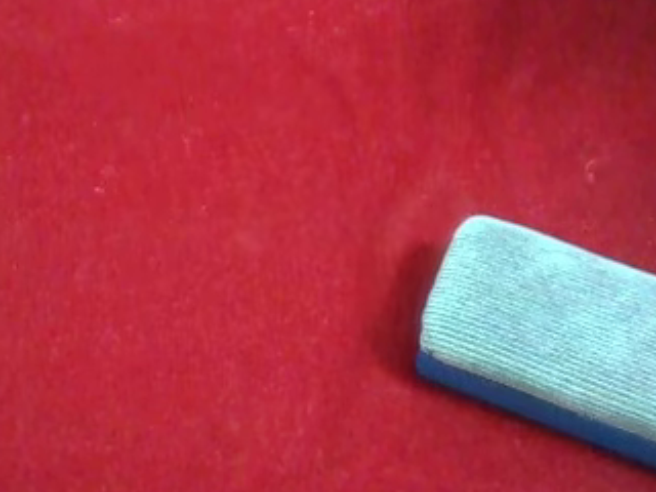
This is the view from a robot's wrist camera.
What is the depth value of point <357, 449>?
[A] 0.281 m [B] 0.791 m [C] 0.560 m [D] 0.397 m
[D]
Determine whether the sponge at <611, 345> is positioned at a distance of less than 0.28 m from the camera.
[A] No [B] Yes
[A]
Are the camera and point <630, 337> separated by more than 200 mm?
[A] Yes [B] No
[A]
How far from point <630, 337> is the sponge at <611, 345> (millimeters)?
7 mm
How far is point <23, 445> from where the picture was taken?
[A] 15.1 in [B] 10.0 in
[A]
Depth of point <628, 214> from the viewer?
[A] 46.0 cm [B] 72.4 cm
[A]
